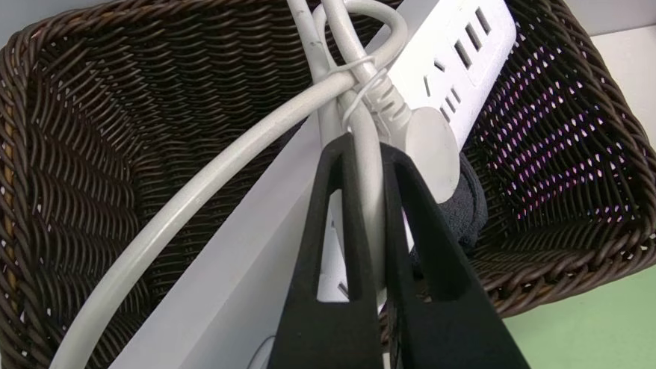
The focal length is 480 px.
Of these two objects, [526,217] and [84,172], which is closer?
[84,172]

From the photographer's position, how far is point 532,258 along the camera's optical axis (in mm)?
230

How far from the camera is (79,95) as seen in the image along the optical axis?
26.8cm

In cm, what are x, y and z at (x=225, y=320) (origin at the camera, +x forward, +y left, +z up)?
(16.0, 3.4, -4.5)

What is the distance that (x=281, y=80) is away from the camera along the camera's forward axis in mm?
314

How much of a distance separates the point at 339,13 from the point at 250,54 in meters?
0.127

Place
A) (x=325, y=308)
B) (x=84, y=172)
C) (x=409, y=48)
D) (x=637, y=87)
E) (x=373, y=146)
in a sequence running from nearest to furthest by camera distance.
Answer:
(x=325, y=308) < (x=373, y=146) < (x=409, y=48) < (x=84, y=172) < (x=637, y=87)

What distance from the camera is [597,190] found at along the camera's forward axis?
0.822 feet

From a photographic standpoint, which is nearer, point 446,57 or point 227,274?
point 227,274

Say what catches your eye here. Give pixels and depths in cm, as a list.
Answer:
- rolled grey cloth (471, 213): 25.8 cm

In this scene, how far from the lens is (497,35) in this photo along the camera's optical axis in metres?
0.270

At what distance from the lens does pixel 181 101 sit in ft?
1.012

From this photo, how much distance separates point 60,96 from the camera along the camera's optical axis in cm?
25.5

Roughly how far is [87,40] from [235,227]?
0.151 meters

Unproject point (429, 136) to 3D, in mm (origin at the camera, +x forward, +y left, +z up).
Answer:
(187, -39, 19)

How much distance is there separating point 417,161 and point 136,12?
172mm

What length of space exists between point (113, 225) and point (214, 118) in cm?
9.7

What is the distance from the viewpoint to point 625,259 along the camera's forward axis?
214 millimetres
